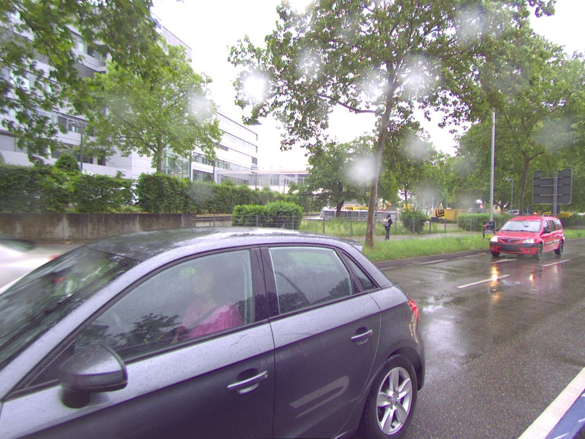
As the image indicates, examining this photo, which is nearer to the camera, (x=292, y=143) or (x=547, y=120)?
(x=292, y=143)

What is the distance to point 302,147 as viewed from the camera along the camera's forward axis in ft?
49.1

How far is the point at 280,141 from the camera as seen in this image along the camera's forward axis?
14.0 meters

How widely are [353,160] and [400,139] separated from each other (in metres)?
18.5

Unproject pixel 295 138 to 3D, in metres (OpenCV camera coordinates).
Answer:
(0.11, -3.06, 14.19)

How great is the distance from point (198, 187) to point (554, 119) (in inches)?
799

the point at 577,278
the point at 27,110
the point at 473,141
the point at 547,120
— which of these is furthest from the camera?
the point at 473,141

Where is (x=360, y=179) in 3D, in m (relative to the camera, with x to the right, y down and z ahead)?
(6.33, -3.57, 33.49)

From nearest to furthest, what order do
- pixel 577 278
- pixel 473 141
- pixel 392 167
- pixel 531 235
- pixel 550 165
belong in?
pixel 577 278, pixel 531 235, pixel 392 167, pixel 473 141, pixel 550 165

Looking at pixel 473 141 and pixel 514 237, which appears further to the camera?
pixel 473 141

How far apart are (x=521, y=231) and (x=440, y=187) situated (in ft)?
120

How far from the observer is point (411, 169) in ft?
52.1

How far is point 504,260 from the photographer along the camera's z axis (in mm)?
13402

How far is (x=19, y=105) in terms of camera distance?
7485mm

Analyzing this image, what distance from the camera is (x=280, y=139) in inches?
549

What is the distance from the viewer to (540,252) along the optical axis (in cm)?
1314

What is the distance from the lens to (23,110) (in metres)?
7.43

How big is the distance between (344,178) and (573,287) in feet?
81.7

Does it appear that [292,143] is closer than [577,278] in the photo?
No

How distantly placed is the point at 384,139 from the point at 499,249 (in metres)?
6.70

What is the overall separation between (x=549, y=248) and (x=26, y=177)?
20451 millimetres

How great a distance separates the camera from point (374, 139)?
55.1 feet

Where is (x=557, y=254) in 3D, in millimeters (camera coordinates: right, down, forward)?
(10720, 1366, 14372)
